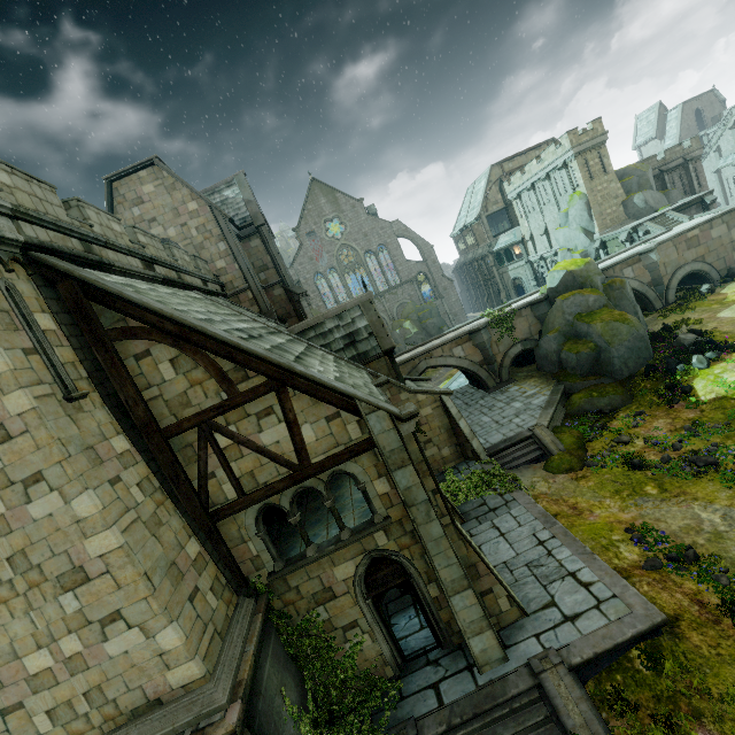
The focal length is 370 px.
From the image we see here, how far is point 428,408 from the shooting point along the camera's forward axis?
1919cm

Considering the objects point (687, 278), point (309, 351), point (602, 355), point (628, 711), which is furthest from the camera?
point (687, 278)

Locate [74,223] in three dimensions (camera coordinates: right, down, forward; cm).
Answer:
(-783, -385, 981)

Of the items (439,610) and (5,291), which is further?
(439,610)

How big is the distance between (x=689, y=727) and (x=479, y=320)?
25382mm

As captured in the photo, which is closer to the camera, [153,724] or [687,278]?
[153,724]

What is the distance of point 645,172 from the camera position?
126 feet

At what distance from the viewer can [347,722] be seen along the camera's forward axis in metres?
9.46

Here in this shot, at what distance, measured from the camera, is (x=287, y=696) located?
884 centimetres

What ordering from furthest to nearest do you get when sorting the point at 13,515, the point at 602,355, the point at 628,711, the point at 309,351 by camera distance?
the point at 602,355
the point at 309,351
the point at 628,711
the point at 13,515

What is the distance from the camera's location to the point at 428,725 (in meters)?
8.83

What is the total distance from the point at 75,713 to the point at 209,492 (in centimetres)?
433

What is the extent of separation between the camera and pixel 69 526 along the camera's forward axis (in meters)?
6.63

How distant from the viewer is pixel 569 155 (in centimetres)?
3772

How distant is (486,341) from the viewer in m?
27.1

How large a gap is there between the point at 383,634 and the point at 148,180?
25.3 meters

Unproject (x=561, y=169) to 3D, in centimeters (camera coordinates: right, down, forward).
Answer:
(2075, -2124, 3941)

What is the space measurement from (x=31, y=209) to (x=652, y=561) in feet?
62.2

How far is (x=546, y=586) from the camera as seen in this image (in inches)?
428

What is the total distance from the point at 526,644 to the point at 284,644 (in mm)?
6327

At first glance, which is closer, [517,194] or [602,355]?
[602,355]

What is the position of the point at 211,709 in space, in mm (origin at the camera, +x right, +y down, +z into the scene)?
(-2814, 6177, 6645)

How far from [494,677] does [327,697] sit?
4.57 meters
